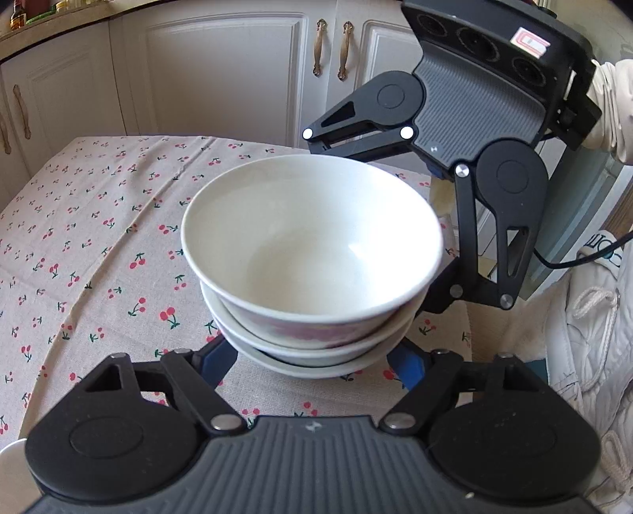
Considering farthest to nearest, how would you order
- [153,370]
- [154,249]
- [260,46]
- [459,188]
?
1. [260,46]
2. [154,249]
3. [459,188]
4. [153,370]

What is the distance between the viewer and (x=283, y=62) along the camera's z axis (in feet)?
1.865

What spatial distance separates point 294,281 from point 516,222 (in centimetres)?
11.9

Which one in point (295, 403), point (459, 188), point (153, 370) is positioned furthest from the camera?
point (295, 403)

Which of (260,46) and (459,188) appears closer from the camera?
(459,188)

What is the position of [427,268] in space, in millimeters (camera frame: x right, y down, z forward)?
(42, 1, 104)

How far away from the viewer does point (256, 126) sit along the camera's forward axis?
0.714m

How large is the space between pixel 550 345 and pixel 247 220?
0.935 feet

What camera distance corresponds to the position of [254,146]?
0.337 m

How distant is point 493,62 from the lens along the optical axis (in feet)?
0.317

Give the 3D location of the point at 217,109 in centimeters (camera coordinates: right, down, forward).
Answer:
(-26.0, -42.2, 68.6)

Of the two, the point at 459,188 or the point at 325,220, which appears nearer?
the point at 459,188

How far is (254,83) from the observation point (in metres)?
0.619

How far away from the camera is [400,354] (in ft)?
0.387

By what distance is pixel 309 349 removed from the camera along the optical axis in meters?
0.100

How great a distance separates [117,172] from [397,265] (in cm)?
33.9

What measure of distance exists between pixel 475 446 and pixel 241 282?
0.396 feet

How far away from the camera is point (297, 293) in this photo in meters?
0.149

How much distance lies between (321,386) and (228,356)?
0.230 feet

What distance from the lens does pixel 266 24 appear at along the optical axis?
49.5 cm

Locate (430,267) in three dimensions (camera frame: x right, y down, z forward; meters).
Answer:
(0.042, 0.000, 0.100)

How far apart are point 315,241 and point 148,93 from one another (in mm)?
843

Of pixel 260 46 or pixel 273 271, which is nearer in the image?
pixel 273 271
